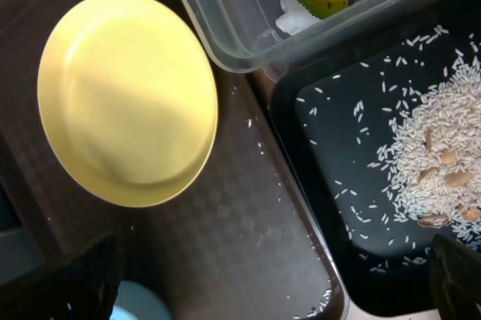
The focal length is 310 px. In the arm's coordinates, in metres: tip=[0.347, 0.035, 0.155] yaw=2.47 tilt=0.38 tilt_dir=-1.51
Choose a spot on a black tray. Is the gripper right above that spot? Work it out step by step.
Black tray: at (391, 294)
Where the gripper would land: (324, 162)
Gap right in the image ≈ 0.056 m
Gap up in the image ≈ -0.105 m
Image right, in the arm's axes = (cos(yaw), sin(yaw)) = (cos(2.47), sin(2.47)) = (-0.783, 0.622)
Image up, in the arm's axes = (-sin(yaw), cos(yaw)) = (-0.622, -0.783)
Move = gap right * image right + gap up * image up = 0.056 * (-0.783, 0.622) + (-0.105) * (-0.622, -0.783) = (0.021, 0.117) m
Goal = tip + move = (0.347, 0.035) + (0.021, 0.117) = (0.368, 0.152) m
Distance to move = sqrt(0.021^2 + 0.117^2) = 0.119 m
Lined up (within 0.02 m)? 0.119 >= 0.02, so no
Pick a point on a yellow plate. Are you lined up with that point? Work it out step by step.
Yellow plate: at (127, 94)
Where the gripper would land: (324, 162)
Gap right in the image ≈ -0.182 m
Gap up in the image ≈ 0.054 m
Image right, in the arm's axes = (cos(yaw), sin(yaw)) = (cos(2.47), sin(2.47)) = (-0.783, 0.622)
Image up, in the arm's axes = (-sin(yaw), cos(yaw)) = (-0.622, -0.783)
Move = gap right * image right + gap up * image up = -0.182 * (-0.783, 0.622) + 0.054 * (-0.622, -0.783) = (0.109, -0.155) m
Goal = tip + move = (0.347, 0.035) + (0.109, -0.155) = (0.456, -0.120) m
Distance to move = sqrt(0.109^2 + (-0.155)^2) = 0.189 m
Lined up (within 0.02 m)? 0.189 >= 0.02, so no
